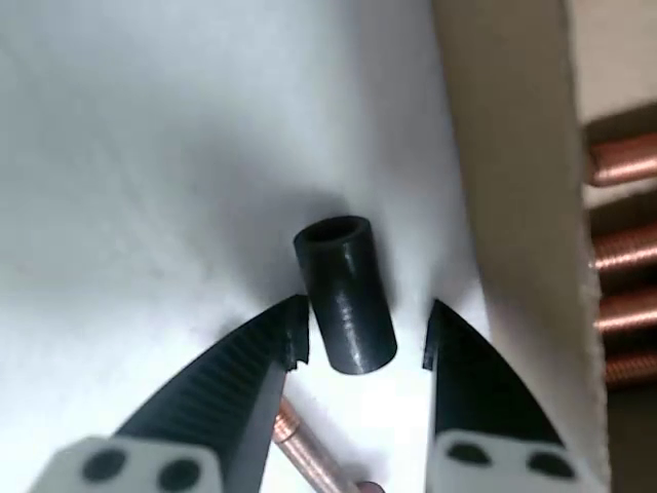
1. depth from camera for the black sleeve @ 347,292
Approx. 5 inches.
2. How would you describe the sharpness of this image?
The image is rather soft, with slight blur throughout.
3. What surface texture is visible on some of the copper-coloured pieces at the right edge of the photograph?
Some of them have fine ridges resembling screw threads.
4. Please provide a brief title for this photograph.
Black Tube Between Gripper Fingers
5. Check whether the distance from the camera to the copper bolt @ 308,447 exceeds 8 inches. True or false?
False.
